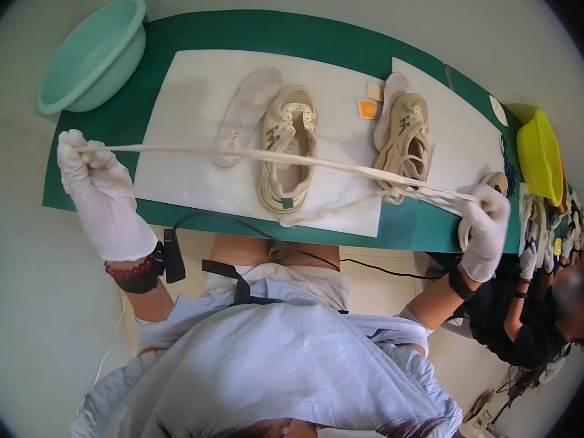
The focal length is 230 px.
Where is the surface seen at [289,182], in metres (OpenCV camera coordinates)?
(-0.005, -0.061, 0.376)

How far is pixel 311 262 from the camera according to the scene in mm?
575

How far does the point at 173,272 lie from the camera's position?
0.867ft

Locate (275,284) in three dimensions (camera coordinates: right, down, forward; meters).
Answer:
(-0.033, 0.133, 0.440)

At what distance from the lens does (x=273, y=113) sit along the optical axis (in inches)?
14.23

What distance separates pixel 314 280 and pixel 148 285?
0.402m

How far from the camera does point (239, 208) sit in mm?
404

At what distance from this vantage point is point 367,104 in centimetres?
42.2

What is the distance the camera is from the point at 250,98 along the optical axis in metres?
0.396

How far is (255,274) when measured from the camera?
0.562m

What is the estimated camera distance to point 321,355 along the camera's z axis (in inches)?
8.57

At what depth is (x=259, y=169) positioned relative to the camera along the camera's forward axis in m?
0.392

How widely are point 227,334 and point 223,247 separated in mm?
345

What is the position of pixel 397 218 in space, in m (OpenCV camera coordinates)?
(0.228, -0.001, 0.448)
